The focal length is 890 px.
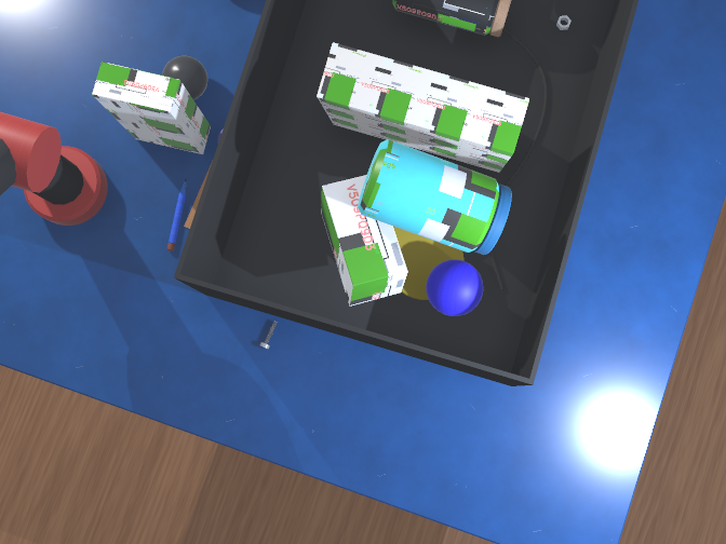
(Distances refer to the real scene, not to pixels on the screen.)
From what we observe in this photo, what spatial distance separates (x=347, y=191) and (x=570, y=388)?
14.82 inches

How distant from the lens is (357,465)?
109.9 cm

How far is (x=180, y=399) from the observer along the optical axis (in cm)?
111.6

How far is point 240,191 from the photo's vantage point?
112.9 centimetres

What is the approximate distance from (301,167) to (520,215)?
0.286 m

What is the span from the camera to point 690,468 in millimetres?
1885

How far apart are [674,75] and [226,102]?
23.05 inches

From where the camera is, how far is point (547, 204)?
1.133m

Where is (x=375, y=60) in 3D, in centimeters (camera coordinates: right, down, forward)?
(1.4, -23.0, 97.4)

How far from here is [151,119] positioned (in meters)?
1.036

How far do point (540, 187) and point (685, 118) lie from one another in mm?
212

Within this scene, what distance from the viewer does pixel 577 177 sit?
3.366 feet

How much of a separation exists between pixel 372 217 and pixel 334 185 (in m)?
0.074

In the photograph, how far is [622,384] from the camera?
110.2cm

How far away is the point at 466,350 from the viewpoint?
1.111m

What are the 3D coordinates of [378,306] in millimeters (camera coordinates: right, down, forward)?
(20, 43, 1122)

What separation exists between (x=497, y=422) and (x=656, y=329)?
0.760 ft

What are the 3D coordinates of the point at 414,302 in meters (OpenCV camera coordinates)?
(0.064, 0.039, 1.121)
